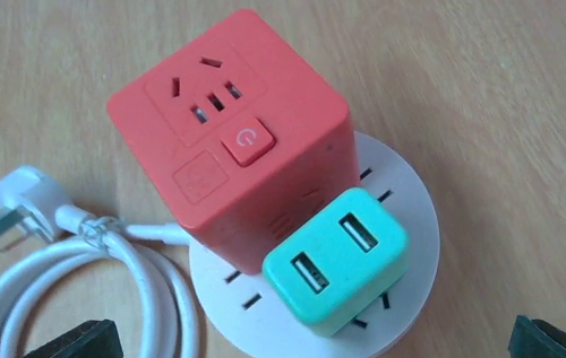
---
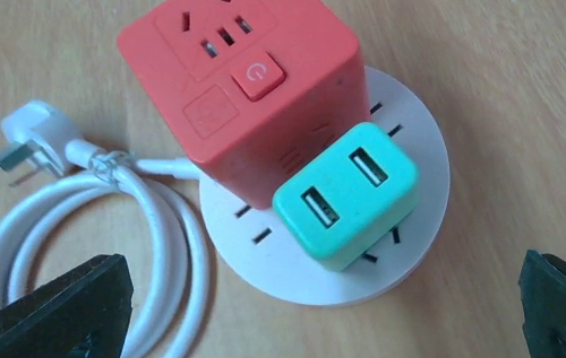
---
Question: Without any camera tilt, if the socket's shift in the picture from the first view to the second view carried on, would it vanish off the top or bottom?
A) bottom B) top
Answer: B

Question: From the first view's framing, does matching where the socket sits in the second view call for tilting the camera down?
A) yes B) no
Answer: A

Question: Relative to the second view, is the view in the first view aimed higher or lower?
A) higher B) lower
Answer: A

